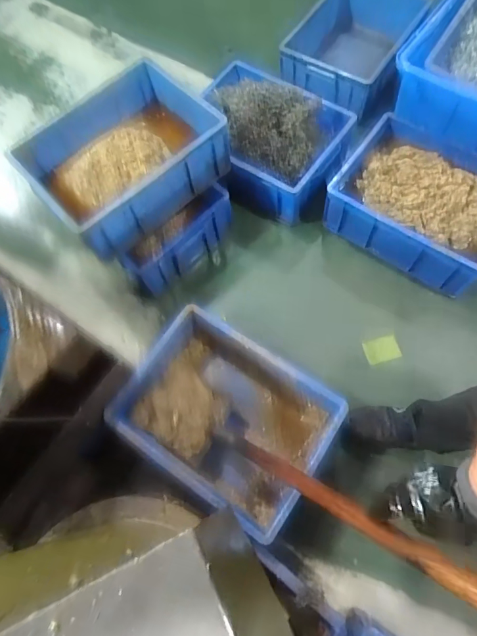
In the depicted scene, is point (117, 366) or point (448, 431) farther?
point (117, 366)

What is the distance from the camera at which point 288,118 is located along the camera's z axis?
1150 mm

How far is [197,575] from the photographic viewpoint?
30.5 centimetres

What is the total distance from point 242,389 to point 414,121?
89.4 centimetres

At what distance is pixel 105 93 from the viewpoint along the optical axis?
1.11 meters

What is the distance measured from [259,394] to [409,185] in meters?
0.70

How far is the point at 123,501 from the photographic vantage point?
0.89m

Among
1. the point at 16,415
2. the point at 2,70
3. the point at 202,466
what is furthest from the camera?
the point at 2,70

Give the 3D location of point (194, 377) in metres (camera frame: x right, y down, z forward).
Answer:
(-0.114, 0.154, 1.063)

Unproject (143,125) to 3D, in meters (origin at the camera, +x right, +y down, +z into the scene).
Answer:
(-0.268, -0.542, 1.136)

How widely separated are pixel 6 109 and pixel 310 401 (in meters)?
1.46

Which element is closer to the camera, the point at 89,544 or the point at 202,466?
the point at 89,544

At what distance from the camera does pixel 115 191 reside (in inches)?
40.01

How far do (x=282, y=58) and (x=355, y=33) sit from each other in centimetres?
38.6

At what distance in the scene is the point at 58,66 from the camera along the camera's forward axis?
154.2 centimetres

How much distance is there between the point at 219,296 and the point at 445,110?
31.21 inches

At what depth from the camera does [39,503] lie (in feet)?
3.07

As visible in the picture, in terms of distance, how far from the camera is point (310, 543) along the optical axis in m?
0.99

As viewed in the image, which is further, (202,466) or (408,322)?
(408,322)

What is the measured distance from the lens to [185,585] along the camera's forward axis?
30.1 cm

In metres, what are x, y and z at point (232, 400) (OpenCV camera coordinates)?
(-0.015, 0.218, 1.072)

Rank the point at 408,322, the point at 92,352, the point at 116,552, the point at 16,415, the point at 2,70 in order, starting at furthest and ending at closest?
the point at 2,70, the point at 408,322, the point at 92,352, the point at 16,415, the point at 116,552

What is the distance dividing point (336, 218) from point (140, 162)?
0.57 m
